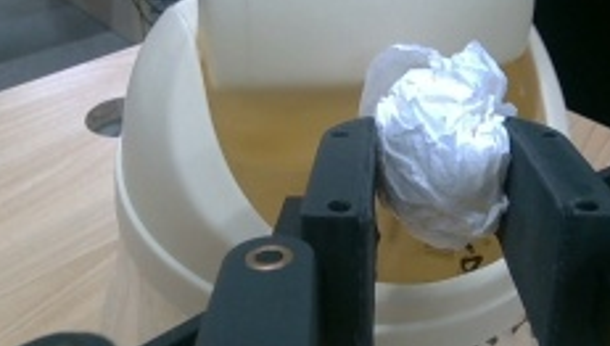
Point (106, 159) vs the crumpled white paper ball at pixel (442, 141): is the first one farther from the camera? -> Yep.
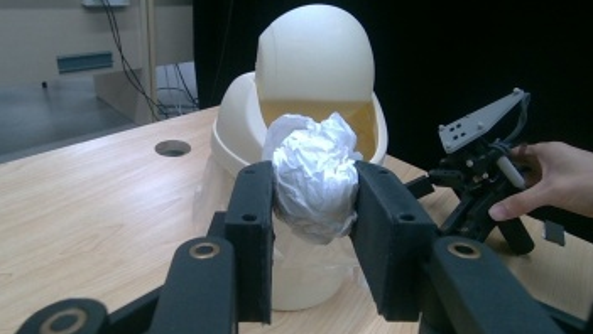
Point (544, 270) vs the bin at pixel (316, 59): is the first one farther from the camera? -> Yep.
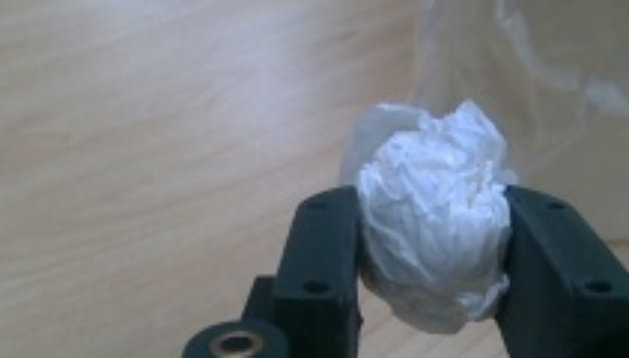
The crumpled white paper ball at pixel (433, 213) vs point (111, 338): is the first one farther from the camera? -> Nope.
